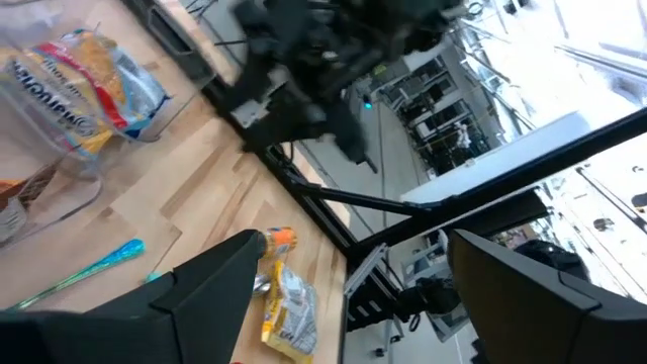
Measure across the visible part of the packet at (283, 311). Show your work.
True span ≈ 8.0 cm
Opposite edges: (264, 309), (315, 315)
Span in pixels = √((315 − 264)² + (315 − 309)²) = 51 px
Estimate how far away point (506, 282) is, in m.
0.078
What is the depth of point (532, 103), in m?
4.738
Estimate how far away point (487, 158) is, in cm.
418.8
